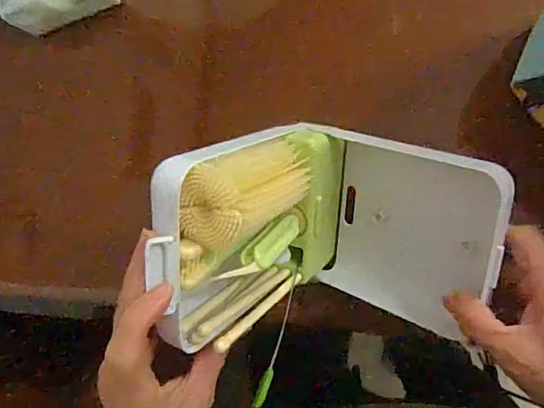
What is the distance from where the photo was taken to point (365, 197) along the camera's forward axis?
361mm

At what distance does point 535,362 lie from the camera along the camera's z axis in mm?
258

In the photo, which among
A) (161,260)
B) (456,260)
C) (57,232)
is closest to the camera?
(161,260)

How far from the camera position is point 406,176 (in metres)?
0.332

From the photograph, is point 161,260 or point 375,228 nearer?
point 161,260

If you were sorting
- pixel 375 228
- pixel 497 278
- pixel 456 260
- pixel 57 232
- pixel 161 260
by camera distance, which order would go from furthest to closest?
pixel 57 232
pixel 375 228
pixel 456 260
pixel 497 278
pixel 161 260

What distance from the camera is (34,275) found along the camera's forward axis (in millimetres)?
571

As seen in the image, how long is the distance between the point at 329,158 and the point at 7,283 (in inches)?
16.21

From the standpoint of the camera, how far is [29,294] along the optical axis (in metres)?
0.567

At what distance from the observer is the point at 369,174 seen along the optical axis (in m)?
0.352

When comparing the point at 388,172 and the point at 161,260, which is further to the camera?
the point at 388,172

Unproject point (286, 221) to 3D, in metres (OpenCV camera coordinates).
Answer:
(0.010, 0.012, 0.329)

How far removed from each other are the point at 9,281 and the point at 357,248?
0.402 m

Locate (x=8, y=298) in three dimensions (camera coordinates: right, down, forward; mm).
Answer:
(-293, 105, 563)

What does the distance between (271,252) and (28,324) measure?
41.3 cm

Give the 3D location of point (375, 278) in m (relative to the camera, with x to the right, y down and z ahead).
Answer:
(0.078, 0.056, 0.363)

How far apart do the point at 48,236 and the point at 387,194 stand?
0.407 meters

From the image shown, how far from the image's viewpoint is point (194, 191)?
257mm

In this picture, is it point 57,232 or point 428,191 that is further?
point 57,232

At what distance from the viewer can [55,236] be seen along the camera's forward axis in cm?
57.7

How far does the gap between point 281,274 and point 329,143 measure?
9.9 centimetres

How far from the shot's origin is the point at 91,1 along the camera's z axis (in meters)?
0.428

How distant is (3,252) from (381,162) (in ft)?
1.410
